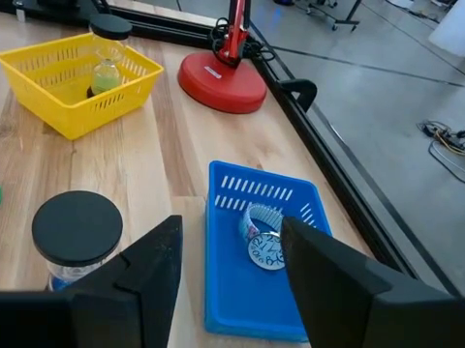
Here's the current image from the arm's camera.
(1) In tool terms, how much left/right and up/down until the tool tip points at the blue basket at x=251, y=307 in cm?
Solution: right: 3.0 and down: 14.3
(2) can u tell if the yellow basket at x=48, y=68 is left or right of gripper
Solution: left
(3) Up or down in my own frame, to aim at the yellow basket at x=48, y=68?
Solution: up
(4) What's the remaining forward stroke to the yellow basket at x=48, y=68 in cm?
Solution: 29.9
